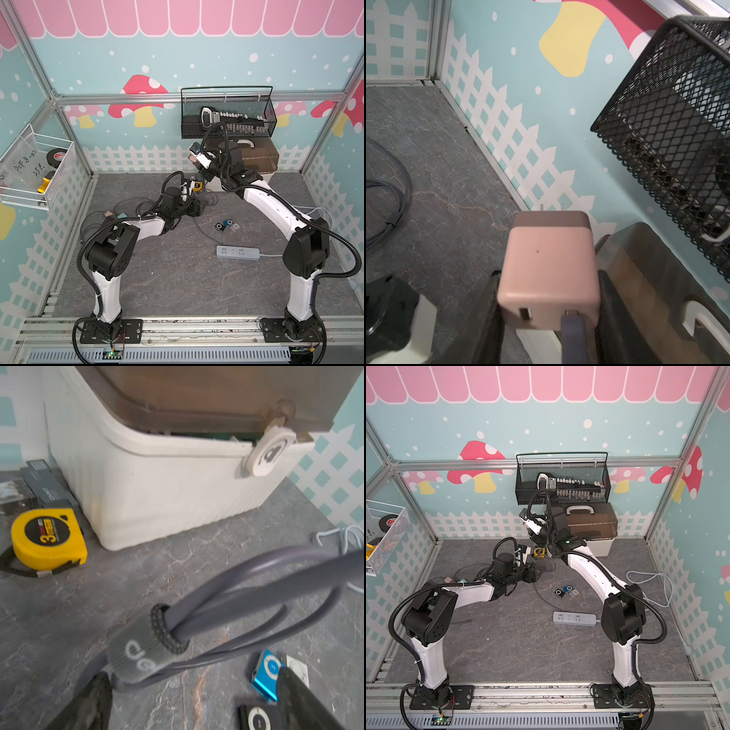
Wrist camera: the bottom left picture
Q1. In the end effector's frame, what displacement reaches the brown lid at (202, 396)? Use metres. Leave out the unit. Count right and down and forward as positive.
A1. (0.007, -0.112, 0.122)

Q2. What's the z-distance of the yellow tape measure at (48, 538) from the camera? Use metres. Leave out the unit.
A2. 0.198

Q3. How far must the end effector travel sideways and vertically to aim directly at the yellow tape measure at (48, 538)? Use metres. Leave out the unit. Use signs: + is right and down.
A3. (-0.128, -0.014)

